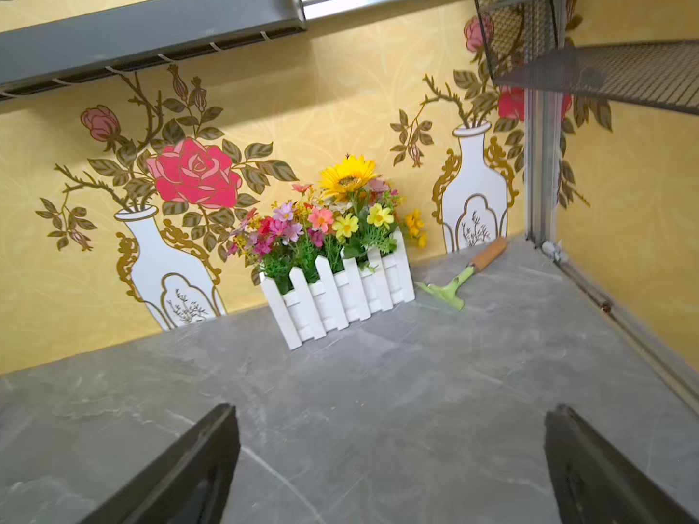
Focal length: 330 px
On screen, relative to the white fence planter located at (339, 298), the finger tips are lower.
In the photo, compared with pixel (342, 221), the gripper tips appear lower.
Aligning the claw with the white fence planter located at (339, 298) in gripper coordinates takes 66 mm to the left and 199 mm down.
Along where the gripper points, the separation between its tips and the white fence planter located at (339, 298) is 323 mm.
